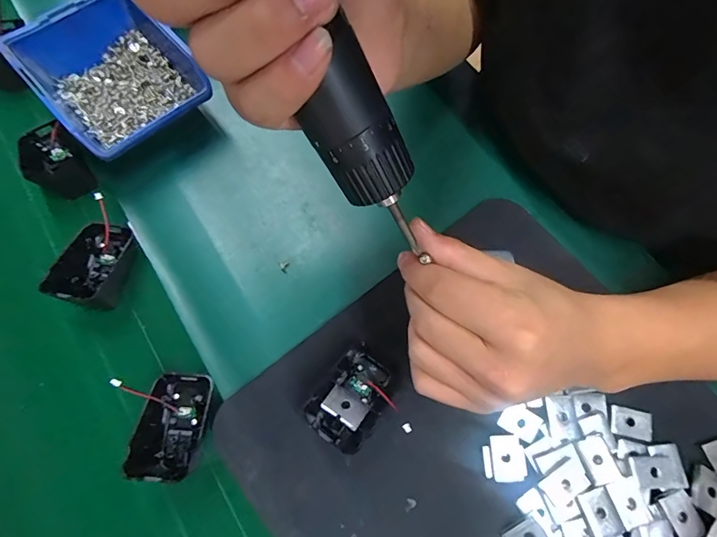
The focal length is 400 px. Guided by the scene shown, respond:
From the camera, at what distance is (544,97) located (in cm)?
26.3

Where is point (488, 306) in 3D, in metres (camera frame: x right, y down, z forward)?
(0.060, 0.017, 0.184)

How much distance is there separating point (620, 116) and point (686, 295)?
0.375ft

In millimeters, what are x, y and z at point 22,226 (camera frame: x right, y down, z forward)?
(-1649, -207, 1956)

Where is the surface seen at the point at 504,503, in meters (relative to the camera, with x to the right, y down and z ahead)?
(0.099, 0.159, 0.269)

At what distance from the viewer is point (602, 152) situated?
0.842 feet

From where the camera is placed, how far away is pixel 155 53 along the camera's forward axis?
360 millimetres

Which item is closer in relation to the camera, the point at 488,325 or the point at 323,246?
the point at 488,325

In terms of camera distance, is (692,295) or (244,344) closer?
(692,295)

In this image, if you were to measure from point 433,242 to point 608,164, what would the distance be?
145 millimetres

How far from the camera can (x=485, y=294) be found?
0.187 m

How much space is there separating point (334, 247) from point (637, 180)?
218 mm

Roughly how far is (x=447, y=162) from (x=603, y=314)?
181mm

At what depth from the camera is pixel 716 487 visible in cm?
26.9

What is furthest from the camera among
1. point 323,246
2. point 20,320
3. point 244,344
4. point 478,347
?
point 20,320

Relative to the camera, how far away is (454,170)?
1.126 feet

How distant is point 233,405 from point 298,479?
0.069 metres

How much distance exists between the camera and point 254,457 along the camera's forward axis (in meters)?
0.279

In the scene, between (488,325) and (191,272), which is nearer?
(488,325)

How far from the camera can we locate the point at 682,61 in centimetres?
19.2

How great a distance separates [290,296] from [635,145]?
254mm

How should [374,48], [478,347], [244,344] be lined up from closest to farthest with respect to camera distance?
[374,48]
[478,347]
[244,344]

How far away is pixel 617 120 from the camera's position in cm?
23.4
